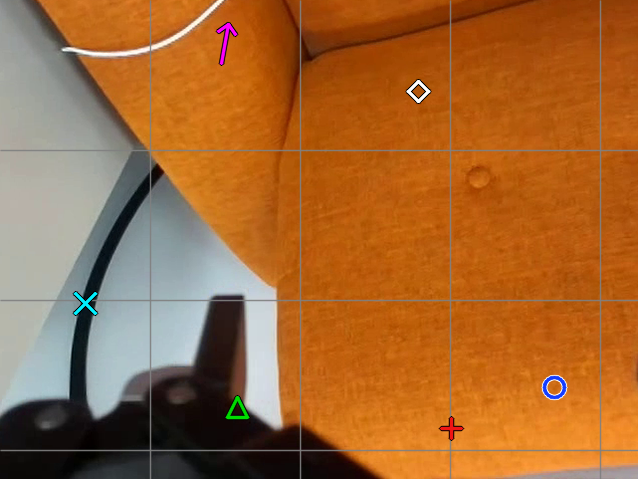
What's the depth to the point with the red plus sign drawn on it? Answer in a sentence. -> The range from the camera to the point with the red plus sign drawn on it is 668 mm.
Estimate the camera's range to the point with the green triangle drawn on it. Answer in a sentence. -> Looking through the camera, the point with the green triangle drawn on it is about 113 mm away.
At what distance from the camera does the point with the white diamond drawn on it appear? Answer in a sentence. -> The z-distance from the camera to the point with the white diamond drawn on it is 817 mm.
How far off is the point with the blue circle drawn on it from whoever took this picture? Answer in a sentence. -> From the viewpoint of this photo, the point with the blue circle drawn on it is 630 mm away.
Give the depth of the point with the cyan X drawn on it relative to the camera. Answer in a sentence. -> Seen from the camera, the point with the cyan X drawn on it lies at a depth of 1213 mm.
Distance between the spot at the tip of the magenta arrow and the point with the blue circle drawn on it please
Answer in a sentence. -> The Euclidean distance from the spot at the tip of the magenta arrow to the point with the blue circle drawn on it measures 518 mm.
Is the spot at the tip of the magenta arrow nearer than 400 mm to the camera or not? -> nope
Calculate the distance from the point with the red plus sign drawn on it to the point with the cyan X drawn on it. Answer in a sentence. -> In the real scene, the point with the red plus sign drawn on it and the point with the cyan X drawn on it are separated by 749 mm, point to point.
